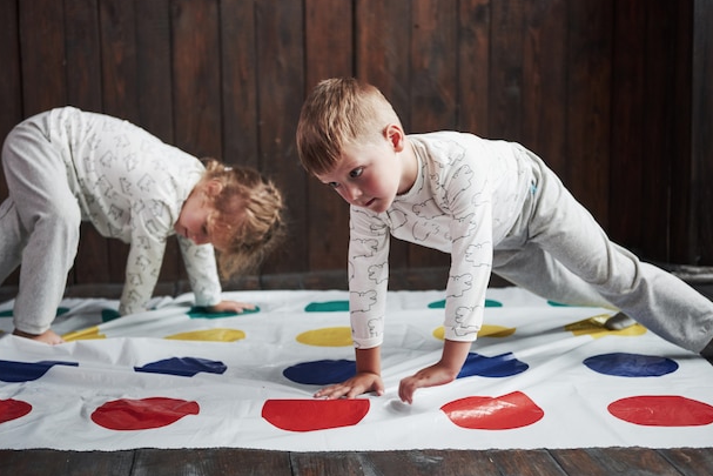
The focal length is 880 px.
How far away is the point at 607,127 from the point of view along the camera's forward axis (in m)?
2.60

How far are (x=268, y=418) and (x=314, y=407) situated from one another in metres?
0.08

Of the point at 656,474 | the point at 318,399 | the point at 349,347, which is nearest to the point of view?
the point at 656,474

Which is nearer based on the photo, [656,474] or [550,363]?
[656,474]

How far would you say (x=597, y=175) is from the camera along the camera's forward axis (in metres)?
2.62

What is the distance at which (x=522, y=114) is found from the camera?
2558 mm

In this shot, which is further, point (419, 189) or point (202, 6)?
point (202, 6)

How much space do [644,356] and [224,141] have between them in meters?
1.34

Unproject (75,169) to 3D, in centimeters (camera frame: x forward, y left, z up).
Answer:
(184, 58, 14)

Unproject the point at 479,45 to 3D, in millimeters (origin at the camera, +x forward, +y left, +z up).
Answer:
(2517, -352, 549)

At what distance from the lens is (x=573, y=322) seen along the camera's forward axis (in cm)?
179

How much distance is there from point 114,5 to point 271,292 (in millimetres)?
890

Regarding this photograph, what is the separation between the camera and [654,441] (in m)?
1.16

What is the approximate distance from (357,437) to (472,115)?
152 centimetres

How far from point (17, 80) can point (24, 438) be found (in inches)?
56.5

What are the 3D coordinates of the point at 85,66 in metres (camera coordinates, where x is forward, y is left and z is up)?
(2.37, 0.73, 0.46)

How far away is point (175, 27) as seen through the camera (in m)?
2.40

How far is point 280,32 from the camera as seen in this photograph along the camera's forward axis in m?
2.44

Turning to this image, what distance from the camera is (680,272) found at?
91.2 inches

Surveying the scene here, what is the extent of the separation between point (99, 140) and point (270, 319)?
20.5 inches

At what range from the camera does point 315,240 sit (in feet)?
8.34

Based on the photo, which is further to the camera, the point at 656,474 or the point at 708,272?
the point at 708,272

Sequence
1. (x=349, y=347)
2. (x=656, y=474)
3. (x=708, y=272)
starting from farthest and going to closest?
1. (x=708, y=272)
2. (x=349, y=347)
3. (x=656, y=474)
